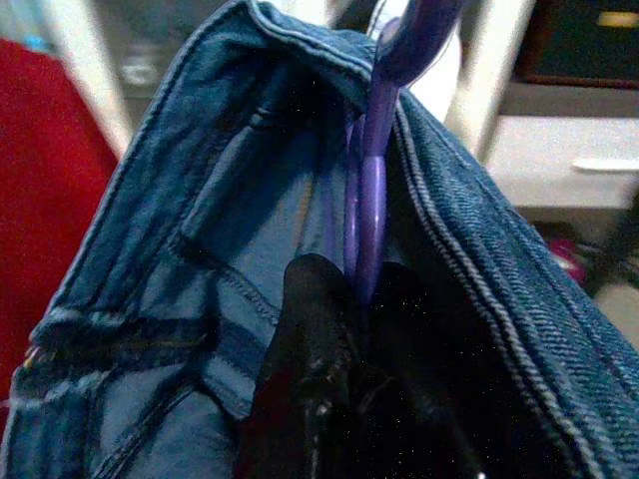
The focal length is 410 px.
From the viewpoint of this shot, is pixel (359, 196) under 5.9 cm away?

No

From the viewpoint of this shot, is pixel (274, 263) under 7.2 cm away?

No

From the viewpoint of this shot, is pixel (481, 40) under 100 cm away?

Yes

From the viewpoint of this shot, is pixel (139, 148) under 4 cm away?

No

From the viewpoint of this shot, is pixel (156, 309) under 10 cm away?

No

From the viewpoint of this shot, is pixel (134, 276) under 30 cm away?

Yes

